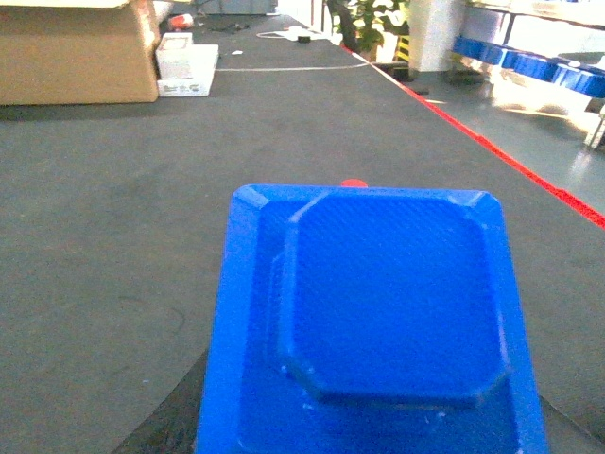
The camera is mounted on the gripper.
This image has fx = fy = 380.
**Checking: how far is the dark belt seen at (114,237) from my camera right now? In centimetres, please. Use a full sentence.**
The estimated depth of the dark belt seen at (114,237) from the camera is 55.6 cm.

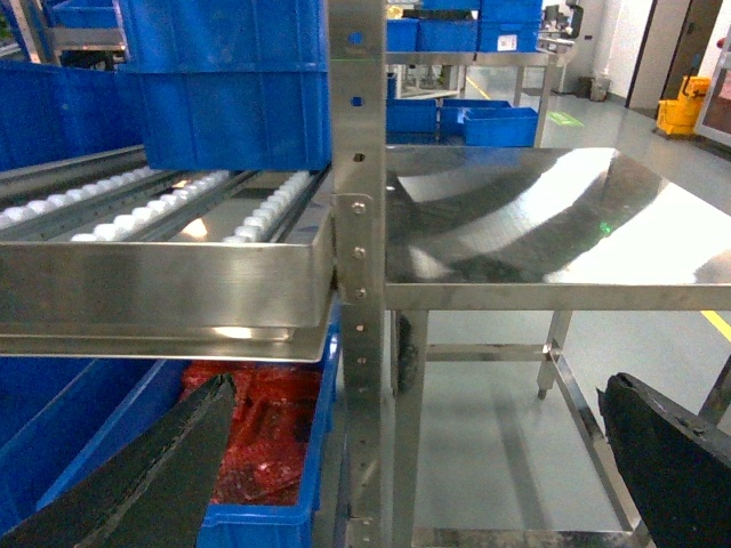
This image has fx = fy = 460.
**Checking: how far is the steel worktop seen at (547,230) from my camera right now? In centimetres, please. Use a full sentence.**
The estimated depth of the steel worktop seen at (547,230) from the camera is 68.8 cm.

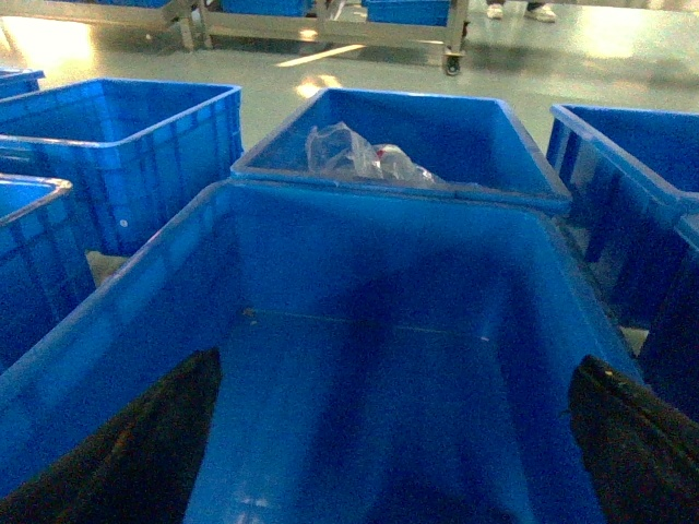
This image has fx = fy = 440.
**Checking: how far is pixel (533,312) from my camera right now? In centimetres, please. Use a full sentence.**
The estimated depth of pixel (533,312) from the camera is 37.1 cm.

